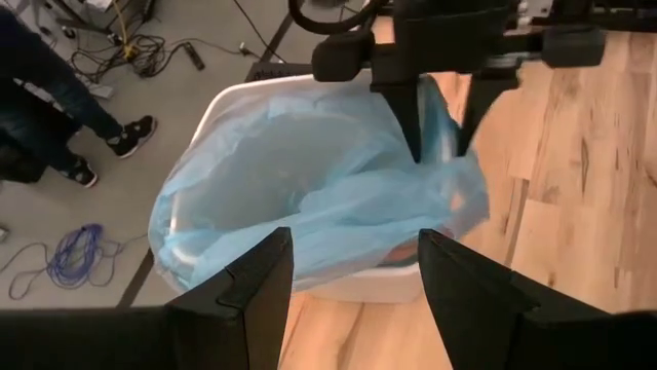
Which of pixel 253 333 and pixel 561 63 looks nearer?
pixel 253 333

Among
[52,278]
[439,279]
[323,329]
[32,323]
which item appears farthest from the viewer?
[52,278]

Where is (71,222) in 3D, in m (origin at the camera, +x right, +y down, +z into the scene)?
(-1.380, 0.181, 1.747)

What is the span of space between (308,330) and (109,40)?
8.866 feet

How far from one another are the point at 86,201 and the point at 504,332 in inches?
86.15

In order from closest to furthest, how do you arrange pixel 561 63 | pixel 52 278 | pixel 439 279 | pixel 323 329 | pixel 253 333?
pixel 253 333
pixel 439 279
pixel 561 63
pixel 323 329
pixel 52 278

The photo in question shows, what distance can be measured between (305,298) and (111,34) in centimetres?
264.7

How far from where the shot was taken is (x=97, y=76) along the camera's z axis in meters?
2.222

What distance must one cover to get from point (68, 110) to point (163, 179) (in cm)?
56.6

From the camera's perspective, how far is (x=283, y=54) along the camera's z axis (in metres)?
1.912

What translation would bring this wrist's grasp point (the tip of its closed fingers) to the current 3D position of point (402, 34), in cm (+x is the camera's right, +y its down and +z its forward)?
(3.5, -11.6, 9.9)

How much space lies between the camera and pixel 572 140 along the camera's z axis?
509 millimetres

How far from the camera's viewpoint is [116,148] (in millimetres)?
1847

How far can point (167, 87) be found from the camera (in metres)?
2.035

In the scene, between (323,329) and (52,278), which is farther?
(52,278)

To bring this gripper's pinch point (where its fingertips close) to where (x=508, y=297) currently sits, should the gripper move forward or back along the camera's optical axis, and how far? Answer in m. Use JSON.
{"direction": "back", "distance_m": 0.046}

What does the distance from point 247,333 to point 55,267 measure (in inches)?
83.09

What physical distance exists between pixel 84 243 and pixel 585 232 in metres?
2.010

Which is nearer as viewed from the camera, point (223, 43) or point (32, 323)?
point (32, 323)

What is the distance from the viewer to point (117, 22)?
2337mm

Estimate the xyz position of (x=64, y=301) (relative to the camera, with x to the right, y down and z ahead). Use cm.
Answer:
(-125.1, 53.0, 154.1)

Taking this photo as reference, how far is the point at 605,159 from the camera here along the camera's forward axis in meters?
0.486

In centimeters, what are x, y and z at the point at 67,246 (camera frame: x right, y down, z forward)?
(-134.9, 29.5, 168.0)

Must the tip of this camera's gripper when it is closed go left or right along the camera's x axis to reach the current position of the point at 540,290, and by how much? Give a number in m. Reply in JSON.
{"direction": "right", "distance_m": 0.032}

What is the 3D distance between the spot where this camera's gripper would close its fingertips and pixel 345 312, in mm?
411

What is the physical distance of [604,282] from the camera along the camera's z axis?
0.424 metres

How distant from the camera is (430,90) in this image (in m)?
0.266
